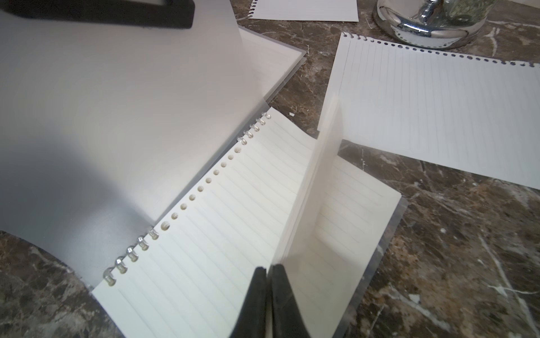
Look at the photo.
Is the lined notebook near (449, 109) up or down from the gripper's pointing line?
Up

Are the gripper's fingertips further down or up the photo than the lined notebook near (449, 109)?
Down

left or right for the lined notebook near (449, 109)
Right

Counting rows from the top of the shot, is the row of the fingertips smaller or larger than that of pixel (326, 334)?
Smaller

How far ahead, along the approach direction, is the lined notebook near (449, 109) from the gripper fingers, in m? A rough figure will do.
0.15 metres

